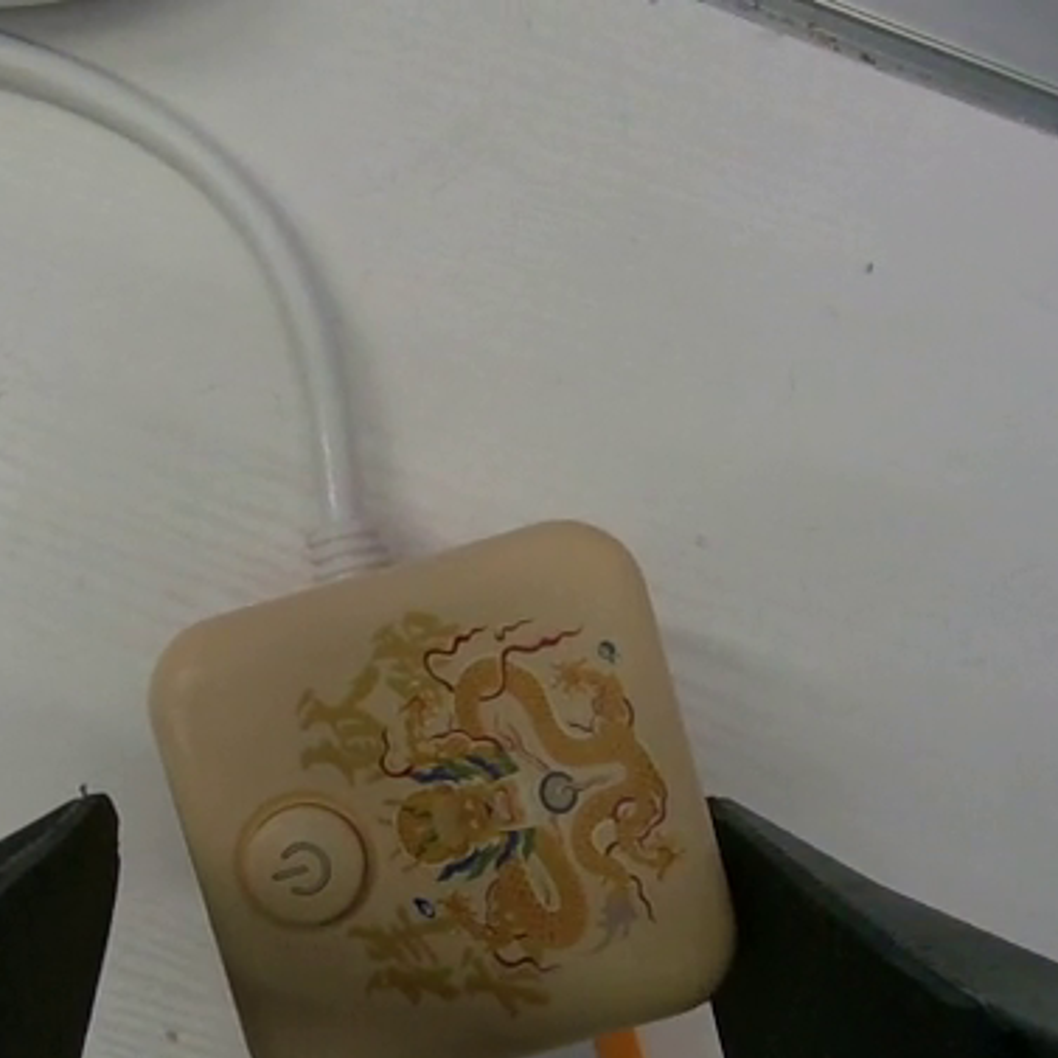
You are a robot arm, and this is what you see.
In reality, the beige cube adapter at x=427, y=759 is 0.055 meters wide.
The distance between the lens and the beige cube adapter at x=427, y=759 is 0.118 meters.
